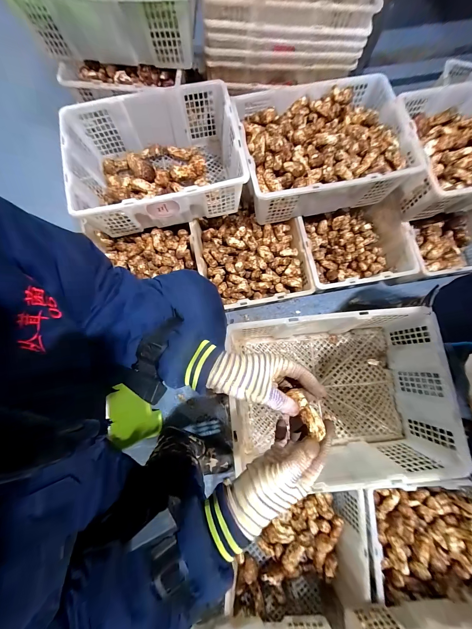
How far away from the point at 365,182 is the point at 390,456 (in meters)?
0.710

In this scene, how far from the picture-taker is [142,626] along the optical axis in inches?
9.39

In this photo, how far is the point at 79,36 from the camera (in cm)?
62.0

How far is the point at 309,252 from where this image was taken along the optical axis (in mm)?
785

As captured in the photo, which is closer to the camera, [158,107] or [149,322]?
[149,322]

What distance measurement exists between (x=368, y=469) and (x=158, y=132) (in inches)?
43.92

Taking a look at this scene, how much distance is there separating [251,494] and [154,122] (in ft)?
3.231

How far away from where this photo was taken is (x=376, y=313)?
1.803 ft

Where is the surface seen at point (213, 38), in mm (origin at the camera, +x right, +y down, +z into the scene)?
(-64, -793, 683)

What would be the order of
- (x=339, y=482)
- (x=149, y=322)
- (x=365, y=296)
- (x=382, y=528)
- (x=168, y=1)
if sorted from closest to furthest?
1. (x=149, y=322)
2. (x=339, y=482)
3. (x=168, y=1)
4. (x=382, y=528)
5. (x=365, y=296)

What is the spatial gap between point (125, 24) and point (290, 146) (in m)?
0.495

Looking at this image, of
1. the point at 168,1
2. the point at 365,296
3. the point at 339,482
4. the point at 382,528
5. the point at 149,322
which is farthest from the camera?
the point at 365,296

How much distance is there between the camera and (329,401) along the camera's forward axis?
0.680m

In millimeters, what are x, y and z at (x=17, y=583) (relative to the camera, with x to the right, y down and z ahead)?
(-150, 185, 163)

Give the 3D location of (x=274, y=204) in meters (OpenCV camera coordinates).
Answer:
(0.111, -0.320, 0.693)

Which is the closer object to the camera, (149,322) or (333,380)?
(149,322)

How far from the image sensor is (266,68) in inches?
30.03

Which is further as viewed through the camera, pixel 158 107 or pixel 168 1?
pixel 158 107

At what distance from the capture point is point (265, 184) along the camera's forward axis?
2.149 feet

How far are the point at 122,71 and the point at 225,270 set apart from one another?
2.088 ft

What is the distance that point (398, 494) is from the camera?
68.1 centimetres

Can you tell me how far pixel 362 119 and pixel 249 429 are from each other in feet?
3.153

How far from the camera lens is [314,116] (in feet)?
2.407
